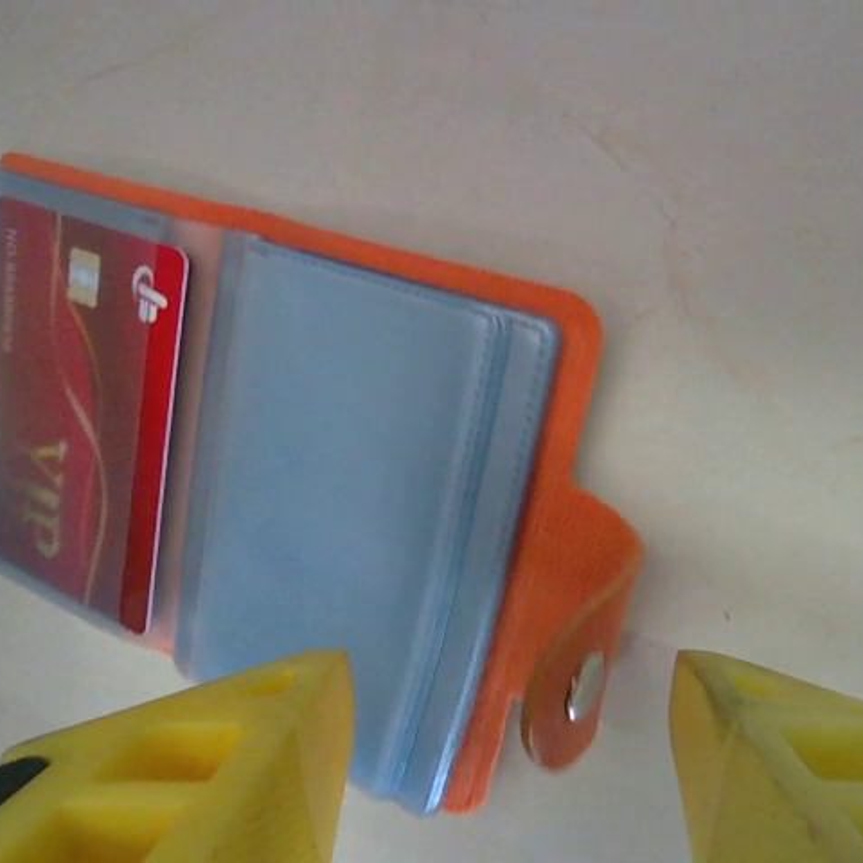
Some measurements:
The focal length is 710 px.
Operator: If this photo were rotated 180 degrees, would the wallet end up right of centre?
Robot: yes
Operator: If a cursor that belongs on the red credit card at (87, 295) sat on the wallet instead, which way would it be off, right or left?
Robot: right
Operator: Which of the wallet or the red credit card at (87, 295) would a wiper moving downward from the image's top border reach sooner?
Robot: the red credit card
